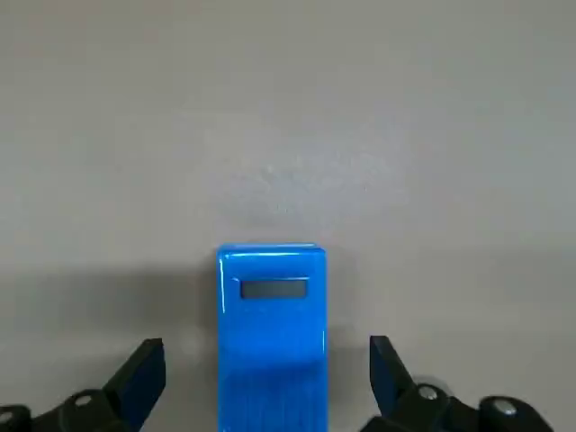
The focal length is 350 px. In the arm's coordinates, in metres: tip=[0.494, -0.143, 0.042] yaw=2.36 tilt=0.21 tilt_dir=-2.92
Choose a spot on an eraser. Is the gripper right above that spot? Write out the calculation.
Eraser: pixel (272, 333)
Spot straight below the gripper: (269, 337)
Gap right in the image ≈ 0.001 m
Gap up in the image ≈ 0.001 m
Image right, in the arm's axes = (cos(yaw), sin(yaw)) = (cos(2.36), sin(2.36)) = (-0.710, 0.704)
Image up, in the arm's axes = (-sin(yaw), cos(yaw)) = (-0.704, -0.710)
Move = gap right × image right + gap up × image up = 0.001 × (-0.710, 0.704) + 0.001 × (-0.704, -0.710) = (-0.001, 0.000) m
New position = tip + move = (0.494, -0.143) + (-0.001, 0.000) = (0.493, -0.143) m
Length of the move = √((-0.001)² + 0.000²) = 0.001 m
Lined up (within 0.02 m)? 0.001 < 0.02, so yes
